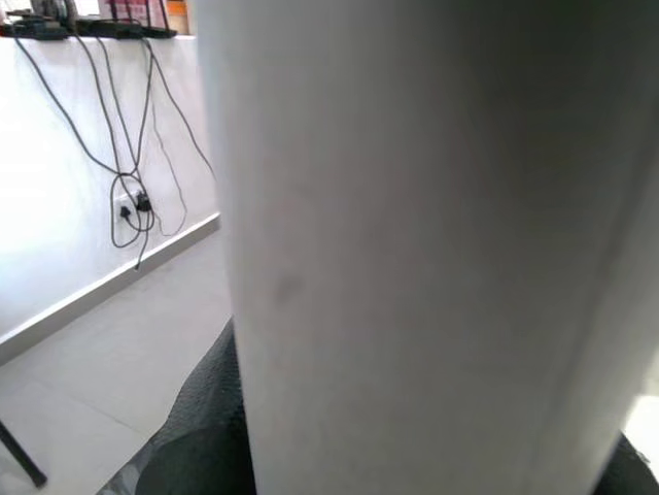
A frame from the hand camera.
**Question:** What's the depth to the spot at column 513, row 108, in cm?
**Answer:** roughly 4.2 centimeters

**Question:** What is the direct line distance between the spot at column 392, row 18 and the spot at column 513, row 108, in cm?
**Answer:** roughly 1.5 centimeters

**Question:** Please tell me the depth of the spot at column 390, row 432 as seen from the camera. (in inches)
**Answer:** roughly 2.4 inches

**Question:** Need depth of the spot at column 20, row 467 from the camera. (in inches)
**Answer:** roughly 33.4 inches

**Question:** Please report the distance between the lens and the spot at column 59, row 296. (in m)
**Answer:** roughly 1.136 meters

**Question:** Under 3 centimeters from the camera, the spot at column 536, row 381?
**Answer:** no

